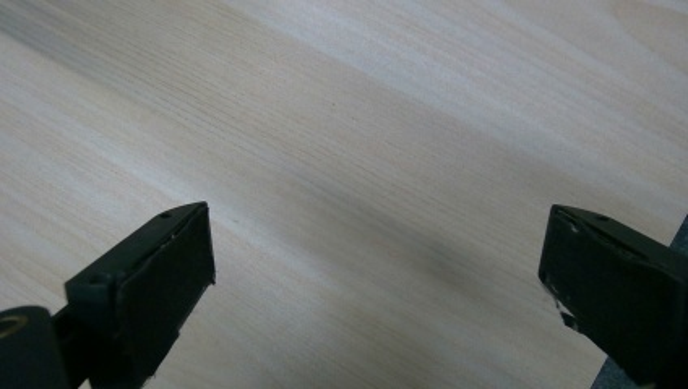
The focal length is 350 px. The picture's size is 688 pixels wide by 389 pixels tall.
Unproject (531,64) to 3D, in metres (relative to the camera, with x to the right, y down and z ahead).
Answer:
(0.072, -0.050, 0.133)

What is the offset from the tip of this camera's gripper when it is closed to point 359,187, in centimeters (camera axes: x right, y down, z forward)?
(-0.2, -1.1, 2.7)

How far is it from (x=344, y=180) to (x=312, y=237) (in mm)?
26

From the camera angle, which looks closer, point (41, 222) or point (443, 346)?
point (443, 346)

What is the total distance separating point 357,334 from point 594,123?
120 mm

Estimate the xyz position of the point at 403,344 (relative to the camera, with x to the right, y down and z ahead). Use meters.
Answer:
(0.023, 0.058, 0.135)

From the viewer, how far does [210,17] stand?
0.487 feet

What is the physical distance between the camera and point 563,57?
0.132m

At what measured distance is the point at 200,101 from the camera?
148mm

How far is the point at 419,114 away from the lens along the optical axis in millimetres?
137

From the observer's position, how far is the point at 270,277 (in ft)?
0.465

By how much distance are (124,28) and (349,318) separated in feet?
0.516

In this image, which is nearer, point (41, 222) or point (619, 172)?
point (619, 172)

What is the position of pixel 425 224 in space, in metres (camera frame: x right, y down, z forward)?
(0.032, 0.011, 0.136)

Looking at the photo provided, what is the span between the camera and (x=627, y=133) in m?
0.128

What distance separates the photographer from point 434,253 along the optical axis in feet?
0.443

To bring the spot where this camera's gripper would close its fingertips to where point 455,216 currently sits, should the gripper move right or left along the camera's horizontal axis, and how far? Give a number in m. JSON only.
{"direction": "right", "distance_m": 0.034}

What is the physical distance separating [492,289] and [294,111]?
10.4 cm

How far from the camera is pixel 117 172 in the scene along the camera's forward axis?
15.1cm

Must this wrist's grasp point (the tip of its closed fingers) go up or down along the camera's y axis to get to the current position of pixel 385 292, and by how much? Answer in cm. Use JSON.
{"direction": "down", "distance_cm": 2.9}

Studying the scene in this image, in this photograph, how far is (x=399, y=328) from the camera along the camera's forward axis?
13.6 centimetres

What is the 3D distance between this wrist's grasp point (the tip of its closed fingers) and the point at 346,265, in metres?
0.033

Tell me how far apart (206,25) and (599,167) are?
166 mm

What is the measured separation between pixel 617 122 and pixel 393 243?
0.094 meters
